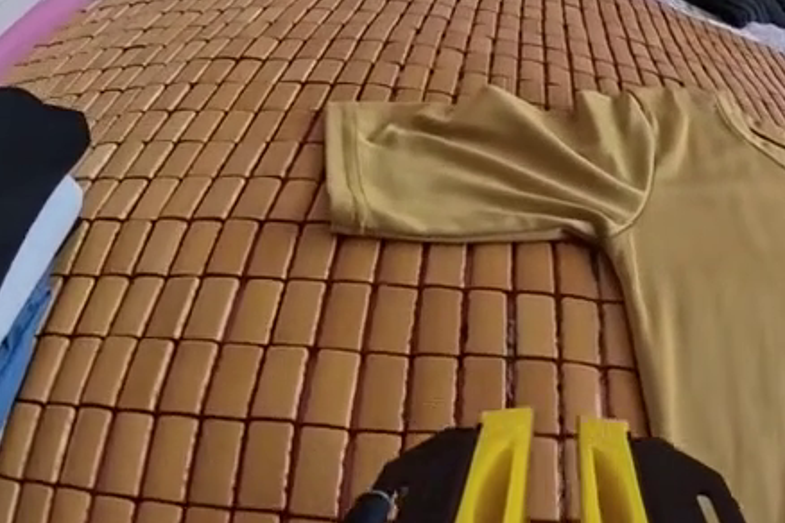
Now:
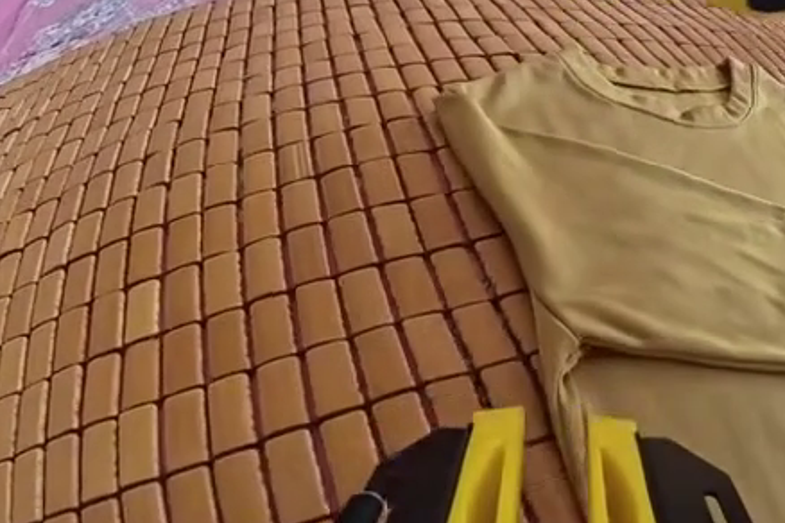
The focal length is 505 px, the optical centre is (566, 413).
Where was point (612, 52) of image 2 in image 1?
[755, 109]
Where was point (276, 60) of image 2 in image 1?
[501, 19]
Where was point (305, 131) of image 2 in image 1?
[515, 74]
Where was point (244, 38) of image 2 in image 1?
out of view
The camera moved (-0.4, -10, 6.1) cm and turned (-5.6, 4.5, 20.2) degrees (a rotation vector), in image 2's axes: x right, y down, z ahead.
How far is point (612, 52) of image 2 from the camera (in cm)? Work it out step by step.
Match in image 1: (755, 109)
Lens distortion: too large to triangulate
Estimated depth ≈ 39.0 cm
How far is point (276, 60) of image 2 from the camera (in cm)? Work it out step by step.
Match in image 1: (501, 19)
Lens distortion: too large to triangulate
Estimated depth ≈ 31.3 cm
